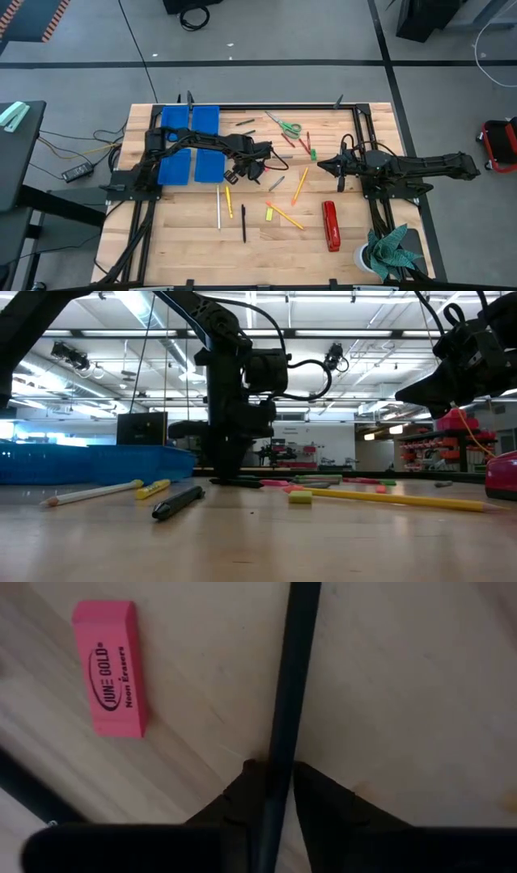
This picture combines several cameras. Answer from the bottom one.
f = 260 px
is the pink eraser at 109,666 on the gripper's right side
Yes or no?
no
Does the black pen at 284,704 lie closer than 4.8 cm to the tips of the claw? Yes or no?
yes
